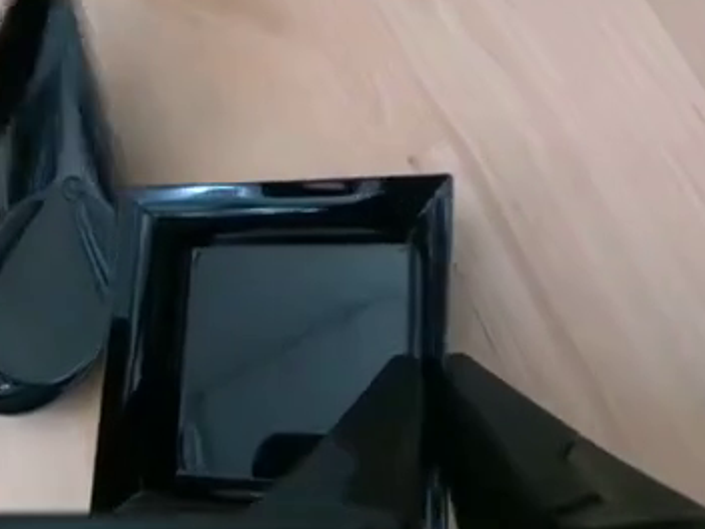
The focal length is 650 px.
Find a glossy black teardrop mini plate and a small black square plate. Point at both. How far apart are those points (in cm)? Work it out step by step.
Glossy black teardrop mini plate: pixel (17, 227), depth ~ 14.2 cm
Small black square plate: pixel (279, 279), depth ~ 12.3 cm
Difference across the image ~ 6.2 cm
Depth difference = 14.2 - 12.3 = 1.9 cm
Distance = sqrt(difference across the image**2 + depth difference**2) = sqrt(6.2**2 + 1.9**2) = 6.5 cm
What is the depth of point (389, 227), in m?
0.12
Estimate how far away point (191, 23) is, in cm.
14.9
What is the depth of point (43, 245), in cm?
14.0
